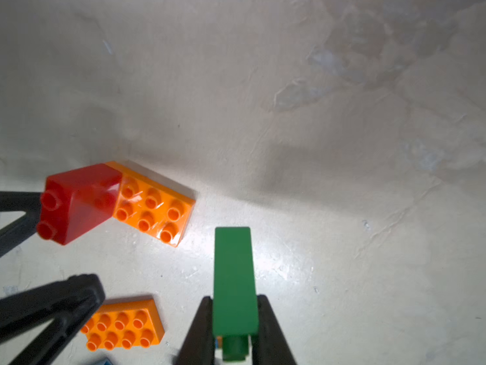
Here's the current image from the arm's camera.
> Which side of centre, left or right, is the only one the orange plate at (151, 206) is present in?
Left
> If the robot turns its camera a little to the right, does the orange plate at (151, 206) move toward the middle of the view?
No
